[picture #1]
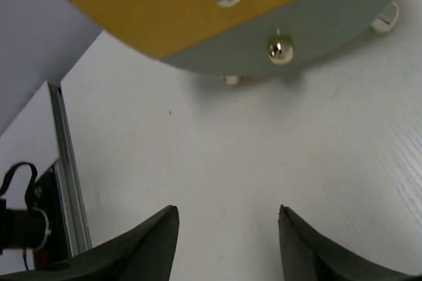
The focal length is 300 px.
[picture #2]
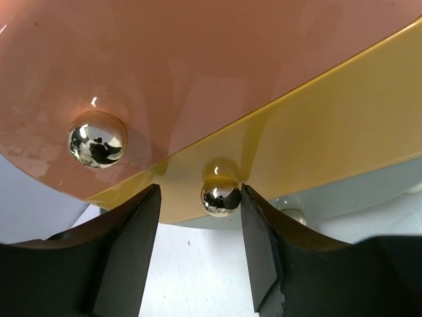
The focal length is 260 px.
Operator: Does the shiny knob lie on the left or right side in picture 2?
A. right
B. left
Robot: B
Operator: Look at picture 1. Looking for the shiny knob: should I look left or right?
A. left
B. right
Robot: B
